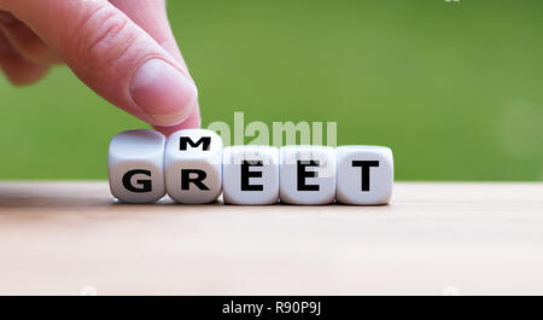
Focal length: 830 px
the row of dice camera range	146 mm.
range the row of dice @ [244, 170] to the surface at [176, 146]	13 mm.
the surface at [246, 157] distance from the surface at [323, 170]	14 mm.
